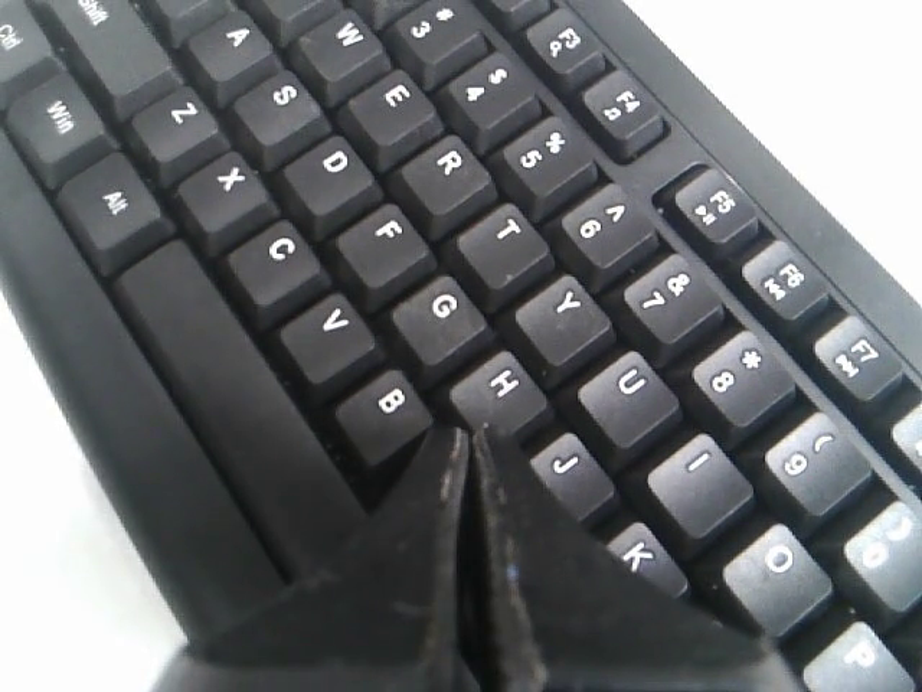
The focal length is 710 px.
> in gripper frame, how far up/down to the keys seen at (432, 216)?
Up 1.7 inches.
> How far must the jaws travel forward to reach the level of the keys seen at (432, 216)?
Approx. 1.5 inches.
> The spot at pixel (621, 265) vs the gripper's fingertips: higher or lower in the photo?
Higher.
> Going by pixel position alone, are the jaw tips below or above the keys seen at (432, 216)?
Below.
